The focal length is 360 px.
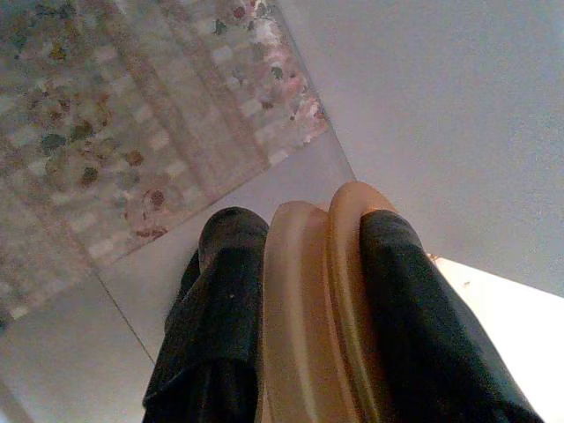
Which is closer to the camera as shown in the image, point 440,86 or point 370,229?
point 370,229

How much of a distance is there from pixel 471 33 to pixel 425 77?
0.079 metres

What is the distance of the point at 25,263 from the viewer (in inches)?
22.77

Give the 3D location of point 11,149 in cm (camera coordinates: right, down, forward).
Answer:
(-42.7, -9.9, 55.1)

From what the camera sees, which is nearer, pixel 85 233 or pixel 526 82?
pixel 526 82

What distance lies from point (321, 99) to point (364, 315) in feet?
2.075

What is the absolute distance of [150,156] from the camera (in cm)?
60.2

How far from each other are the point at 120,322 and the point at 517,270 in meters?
0.612

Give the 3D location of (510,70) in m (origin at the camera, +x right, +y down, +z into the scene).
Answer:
(0.179, -0.113, 0.279)

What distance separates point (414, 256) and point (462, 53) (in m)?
0.316

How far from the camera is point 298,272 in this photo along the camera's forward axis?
2.95 inches

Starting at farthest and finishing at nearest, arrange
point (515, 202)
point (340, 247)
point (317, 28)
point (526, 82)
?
point (317, 28) > point (515, 202) > point (526, 82) > point (340, 247)

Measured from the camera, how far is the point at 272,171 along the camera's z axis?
25.93 inches

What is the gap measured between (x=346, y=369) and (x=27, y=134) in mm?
660

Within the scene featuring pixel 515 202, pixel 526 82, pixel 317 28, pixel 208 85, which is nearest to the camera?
pixel 526 82

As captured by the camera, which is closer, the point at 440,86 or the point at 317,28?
the point at 440,86

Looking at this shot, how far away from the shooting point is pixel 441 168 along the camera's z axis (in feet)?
1.401

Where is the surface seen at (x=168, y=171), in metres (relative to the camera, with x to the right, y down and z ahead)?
(-0.200, -0.071, 0.613)

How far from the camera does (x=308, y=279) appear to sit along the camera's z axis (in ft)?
0.242

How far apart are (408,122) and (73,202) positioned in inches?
20.85

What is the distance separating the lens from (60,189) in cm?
57.5

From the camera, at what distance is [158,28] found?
1.899 ft

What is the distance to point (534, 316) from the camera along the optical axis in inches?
32.89
